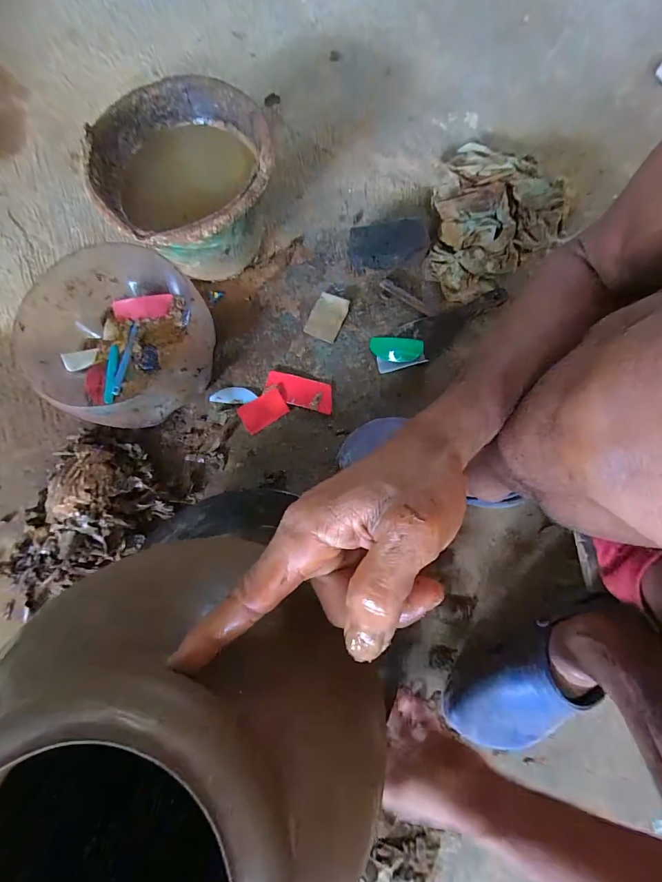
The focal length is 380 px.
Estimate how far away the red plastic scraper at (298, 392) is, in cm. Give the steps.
Opposite edges: (265, 383), (332, 400)
Real size ~ 10.9 cm
Size in pixels = sqrt((332 - 265)**2 + (400 - 383)**2) = 69 px
Distance from the camera = focal length * real size / size in pixels = 380 * 10.9 / 69 = 60.0 cm
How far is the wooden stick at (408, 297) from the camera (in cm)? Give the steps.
Opposite edges: (380, 282), (431, 315)
Real size ~ 10.2 cm
Size in pixels = sqrt((431 - 380)**2 + (315 - 282)**2) = 61 px
Distance from the camera = focal length * real size / size in pixels = 380 * 10.2 / 61 = 63.5 cm
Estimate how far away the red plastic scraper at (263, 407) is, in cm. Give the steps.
Opposite edges: (242, 423), (283, 397)
Real size ~ 7.8 cm
Size in pixels = sqrt((283 - 242)**2 + (423 - 397)**2) = 49 px
Distance from the camera = focal length * real size / size in pixels = 380 * 7.8 / 49 = 60.5 cm
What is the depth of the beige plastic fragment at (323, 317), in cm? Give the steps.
Opposite edges: (337, 296), (317, 339)
Real size ~ 7.9 cm
Size in pixels = sqrt((337 - 317)**2 + (339 - 296)**2) = 47 px
Distance from the camera = focal length * real size / size in pixels = 380 * 7.9 / 47 = 63.9 cm
